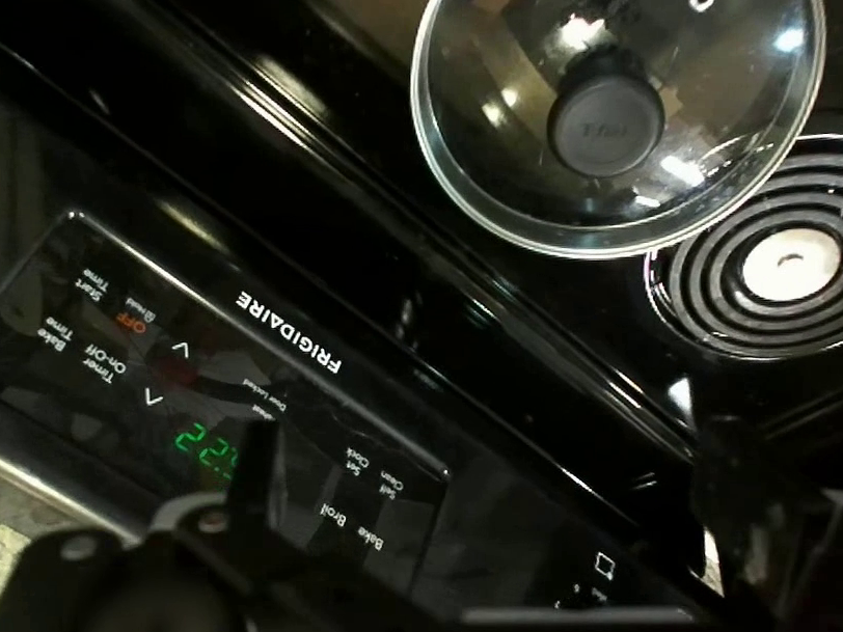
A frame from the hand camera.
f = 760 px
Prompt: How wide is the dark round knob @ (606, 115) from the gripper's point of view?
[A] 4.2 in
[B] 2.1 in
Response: B

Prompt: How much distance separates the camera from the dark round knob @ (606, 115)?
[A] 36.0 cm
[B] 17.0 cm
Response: A

